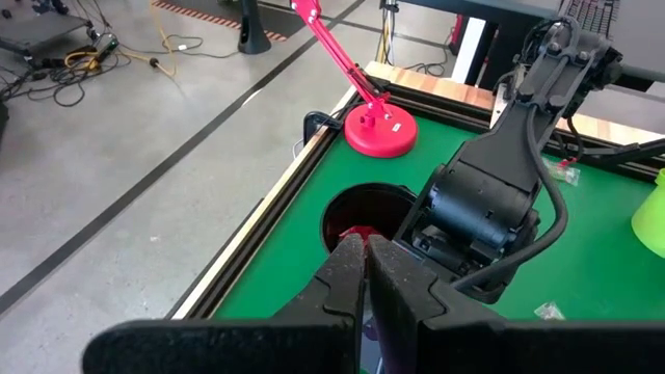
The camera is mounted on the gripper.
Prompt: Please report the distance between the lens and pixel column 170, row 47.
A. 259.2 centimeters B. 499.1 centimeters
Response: A. 259.2 centimeters

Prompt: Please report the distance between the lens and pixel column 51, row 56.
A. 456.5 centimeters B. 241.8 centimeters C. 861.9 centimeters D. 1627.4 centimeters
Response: B. 241.8 centimeters

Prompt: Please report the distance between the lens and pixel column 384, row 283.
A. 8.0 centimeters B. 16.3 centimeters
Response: A. 8.0 centimeters

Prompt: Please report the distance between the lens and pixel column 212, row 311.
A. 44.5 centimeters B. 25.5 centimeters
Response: A. 44.5 centimeters

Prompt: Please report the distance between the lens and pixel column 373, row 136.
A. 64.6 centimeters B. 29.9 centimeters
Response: A. 64.6 centimeters

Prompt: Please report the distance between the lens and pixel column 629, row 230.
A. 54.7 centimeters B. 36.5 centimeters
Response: A. 54.7 centimeters

